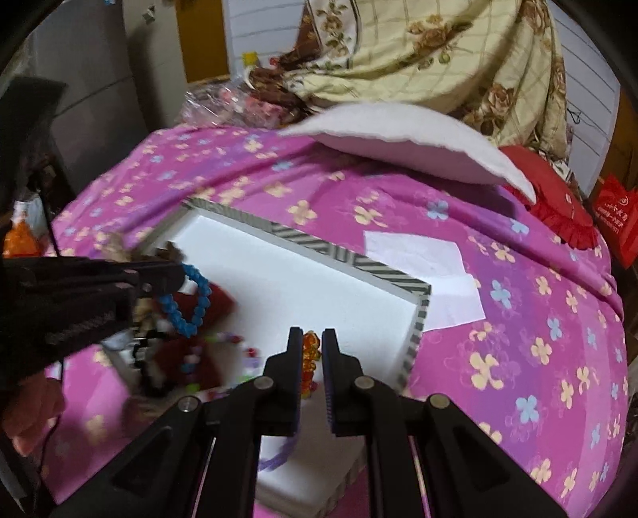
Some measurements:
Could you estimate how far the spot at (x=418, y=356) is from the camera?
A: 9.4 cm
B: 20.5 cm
B
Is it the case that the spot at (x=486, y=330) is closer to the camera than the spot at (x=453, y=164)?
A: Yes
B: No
A
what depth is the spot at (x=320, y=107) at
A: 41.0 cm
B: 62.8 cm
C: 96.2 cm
B
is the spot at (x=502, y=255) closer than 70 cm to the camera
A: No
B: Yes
B
